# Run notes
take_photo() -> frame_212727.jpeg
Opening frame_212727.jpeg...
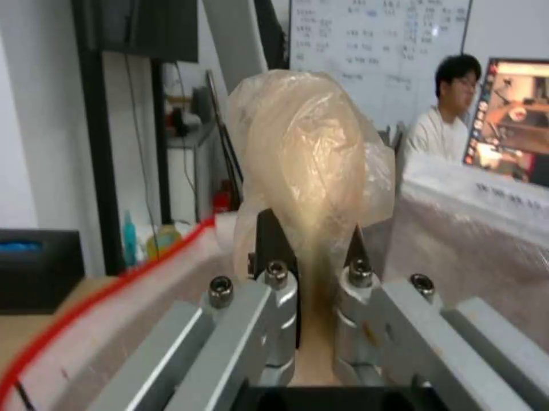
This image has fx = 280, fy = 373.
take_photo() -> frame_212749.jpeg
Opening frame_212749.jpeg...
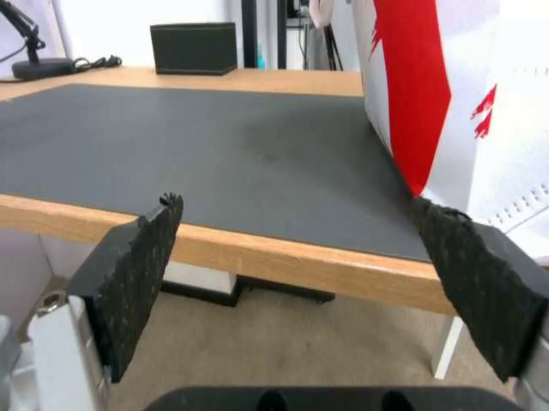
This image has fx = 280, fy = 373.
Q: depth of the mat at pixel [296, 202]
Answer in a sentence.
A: The mat at pixel [296, 202] lies at roughly 0.9 feet from the camera.
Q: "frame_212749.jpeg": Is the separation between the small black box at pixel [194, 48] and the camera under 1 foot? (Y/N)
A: N
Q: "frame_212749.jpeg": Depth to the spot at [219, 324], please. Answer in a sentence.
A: Measured from the camera, the spot at [219, 324] is 3.8 feet away.
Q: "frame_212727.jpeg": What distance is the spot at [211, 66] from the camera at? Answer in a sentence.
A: The spot at [211, 66] appears at a camera distance of 8.9 feet.
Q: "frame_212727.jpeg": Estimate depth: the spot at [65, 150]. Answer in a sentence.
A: Seen from the camera, the spot at [65, 150] lies at a depth of 2.4 feet.
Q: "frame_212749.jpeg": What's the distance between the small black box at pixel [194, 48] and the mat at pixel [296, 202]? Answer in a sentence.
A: The direct distance between the small black box at pixel [194, 48] and the mat at pixel [296, 202] works out to 2.0 feet.
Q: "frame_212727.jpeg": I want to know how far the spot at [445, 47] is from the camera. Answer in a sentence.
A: In camera coordinates, the spot at [445, 47] has a depth of 8.6 feet.
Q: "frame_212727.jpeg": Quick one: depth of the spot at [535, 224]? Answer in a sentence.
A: The estimated depth of the spot at [535, 224] from the camera is 0.7 feet.
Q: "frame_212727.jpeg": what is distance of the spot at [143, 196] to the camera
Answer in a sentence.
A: The spot at [143, 196] has a depth from the camera of 4.0 feet.
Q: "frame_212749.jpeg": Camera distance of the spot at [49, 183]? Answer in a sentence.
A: The distance between the lens and the spot at [49, 183] is 1.0 feet.
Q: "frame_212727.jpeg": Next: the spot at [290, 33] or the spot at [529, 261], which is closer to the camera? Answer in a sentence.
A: Out of the spot at [290, 33] and the spot at [529, 261], closest to the camera is the spot at [529, 261].
